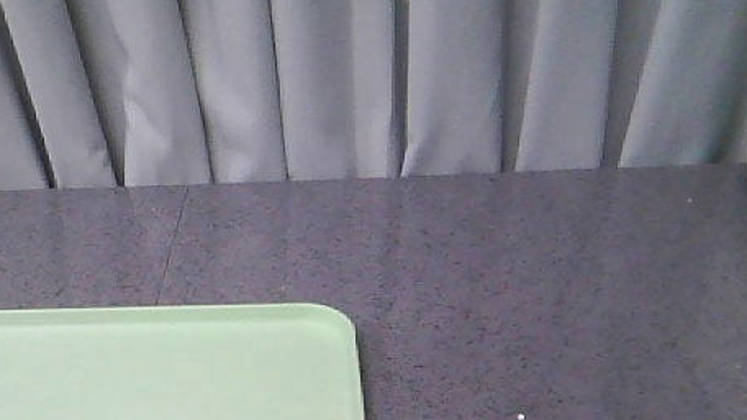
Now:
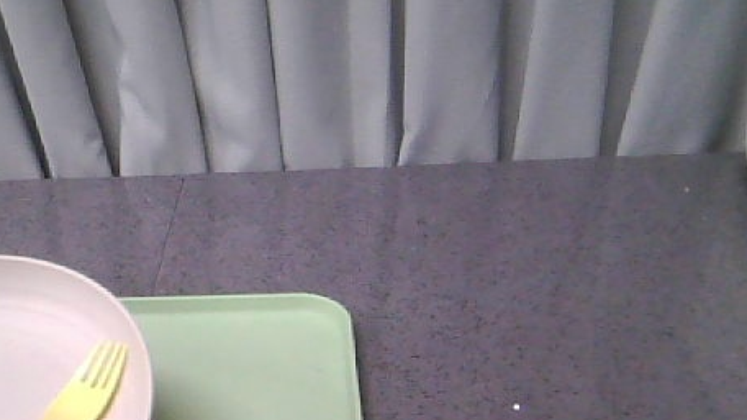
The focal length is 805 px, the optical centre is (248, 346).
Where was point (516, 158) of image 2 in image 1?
[519, 169]
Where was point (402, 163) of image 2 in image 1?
[405, 174]
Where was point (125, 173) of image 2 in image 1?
[130, 183]
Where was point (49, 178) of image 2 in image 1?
[55, 187]
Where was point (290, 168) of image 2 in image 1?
[294, 178]
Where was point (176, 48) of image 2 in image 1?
[180, 59]
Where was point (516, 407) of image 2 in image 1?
[521, 417]
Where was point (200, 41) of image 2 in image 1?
[205, 53]
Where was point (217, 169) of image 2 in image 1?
[221, 180]
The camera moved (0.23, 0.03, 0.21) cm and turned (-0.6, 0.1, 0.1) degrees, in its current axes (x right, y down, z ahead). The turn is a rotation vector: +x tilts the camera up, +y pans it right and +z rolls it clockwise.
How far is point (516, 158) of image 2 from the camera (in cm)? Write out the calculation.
In image 1: (519, 169)
Lens distortion: small
Corrected for the turn = (519, 169) rotated by (0.6, -0.1, -0.1) degrees = (518, 160)
Shift in x = 518 - 516 = 2 px, too small to triangulate
Depth ~ 71.7 cm
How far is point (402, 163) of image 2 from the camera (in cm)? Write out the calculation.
In image 1: (405, 174)
Lens distortion: small
Corrected for the turn = (405, 174) rotated by (0.6, -0.1, -0.1) degrees = (404, 165)
Shift in x = 404 - 402 = 2 px, too small to triangulate
Depth ~ 72.4 cm
